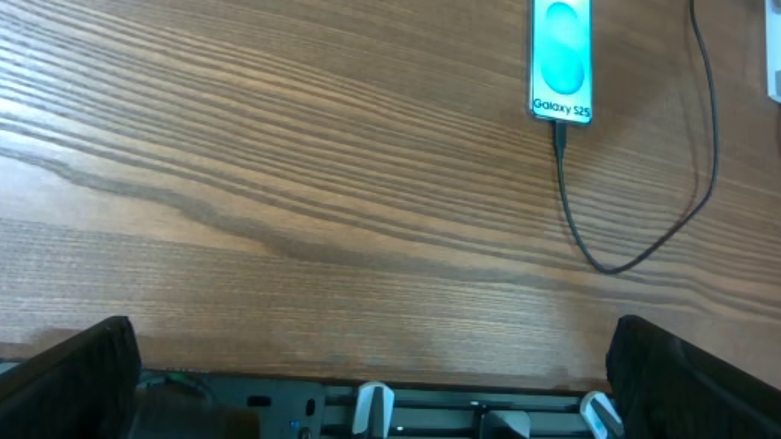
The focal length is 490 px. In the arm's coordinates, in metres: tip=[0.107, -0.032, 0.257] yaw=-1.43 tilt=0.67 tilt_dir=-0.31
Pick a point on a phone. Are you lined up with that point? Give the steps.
Phone: pixel (561, 36)
Going straight down, the gripper lands at: (252, 267)
Offset right in the image: about 0.279 m
Offset up in the image: about 0.215 m
Image right, in the arm's axes = (cos(yaw), sin(yaw)) = (cos(-1.43), sin(-1.43)) = (0.140, -0.990)
Image up, in the arm's axes = (-sin(yaw), cos(yaw)) = (0.990, 0.140)
Move = offset right * image right + offset up * image up = 0.279 * (0.140, -0.990) + 0.215 * (0.990, 0.140) = (0.252, -0.246) m
Target = tip + move = (0.107, -0.032) + (0.252, -0.246) = (0.359, -0.278) m
Distance to move = sqrt(0.252^2 + (-0.246)^2) = 0.352 m
Lined up (within 0.02 m)? 0.352 >= 0.02, so no
